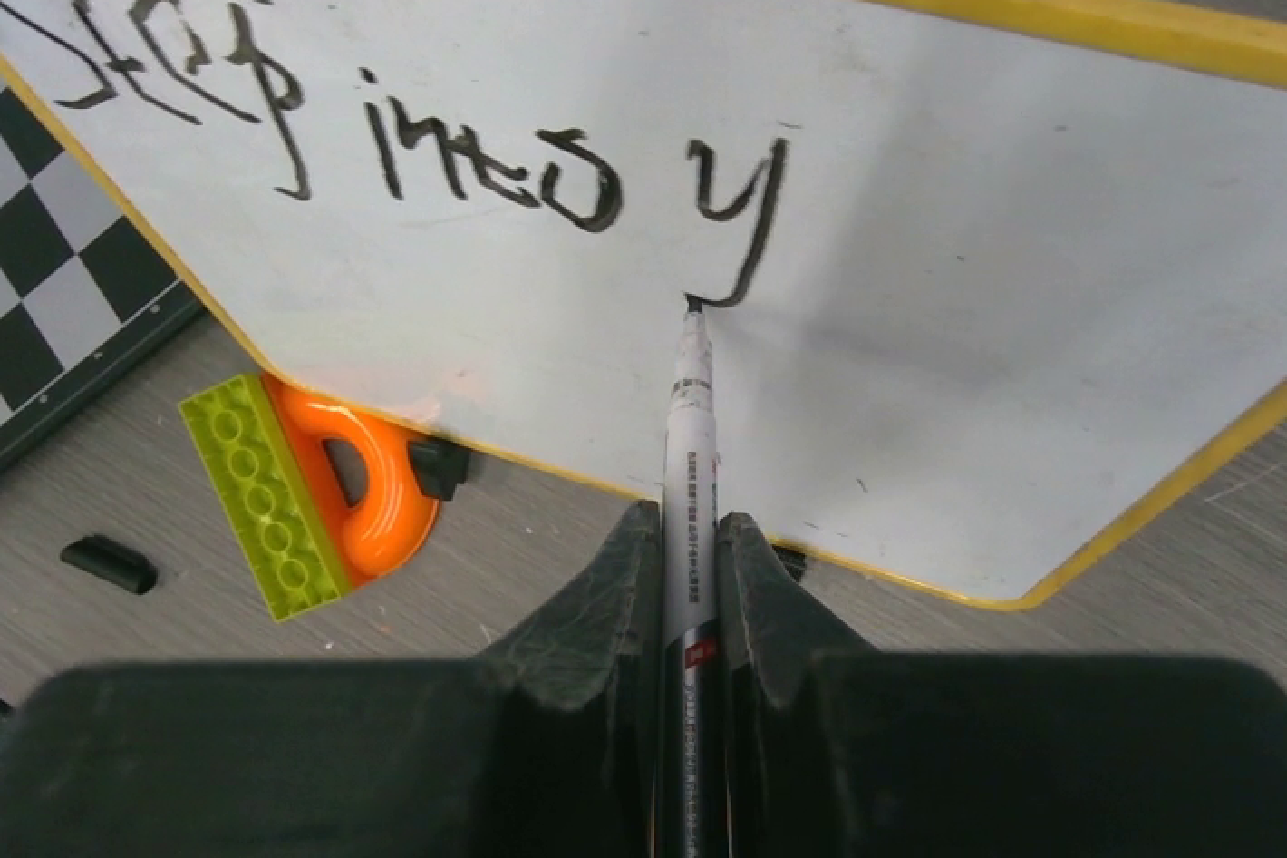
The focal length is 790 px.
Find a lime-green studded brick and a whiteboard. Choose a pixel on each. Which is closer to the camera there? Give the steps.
Lime-green studded brick: at (229, 414), depth ≈ 31.1 cm
Whiteboard: at (1077, 233), depth ≈ 13.8 cm
Compare the depths: 13.8 < 31.1
Answer: whiteboard
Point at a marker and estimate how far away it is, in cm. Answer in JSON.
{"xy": [693, 784], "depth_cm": 9.4}
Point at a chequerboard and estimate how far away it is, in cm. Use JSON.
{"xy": [69, 296], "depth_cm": 32.6}
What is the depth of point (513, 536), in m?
0.328
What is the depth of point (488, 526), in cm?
32.9
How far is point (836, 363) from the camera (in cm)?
19.1
